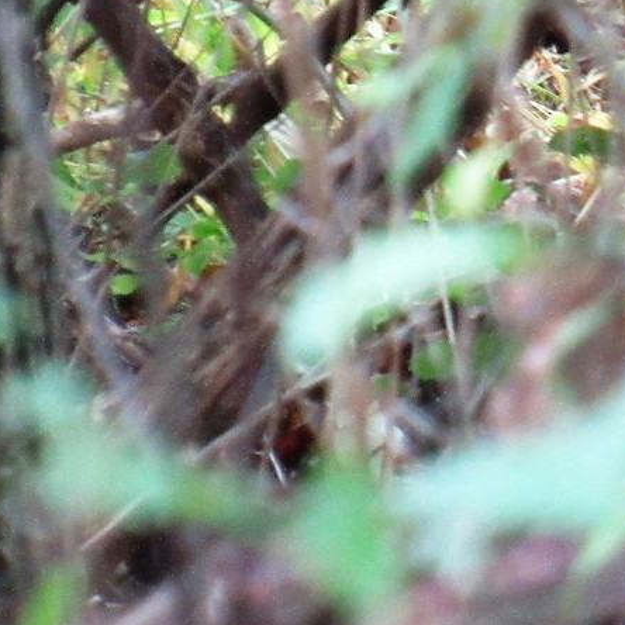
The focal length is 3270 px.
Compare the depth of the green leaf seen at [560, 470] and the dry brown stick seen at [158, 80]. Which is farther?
the dry brown stick
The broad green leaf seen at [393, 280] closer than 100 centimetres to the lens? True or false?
true
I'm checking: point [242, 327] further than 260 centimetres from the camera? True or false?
false
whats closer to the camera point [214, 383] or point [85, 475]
point [85, 475]
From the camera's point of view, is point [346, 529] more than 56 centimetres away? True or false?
true
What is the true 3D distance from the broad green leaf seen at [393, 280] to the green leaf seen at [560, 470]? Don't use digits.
nine centimetres
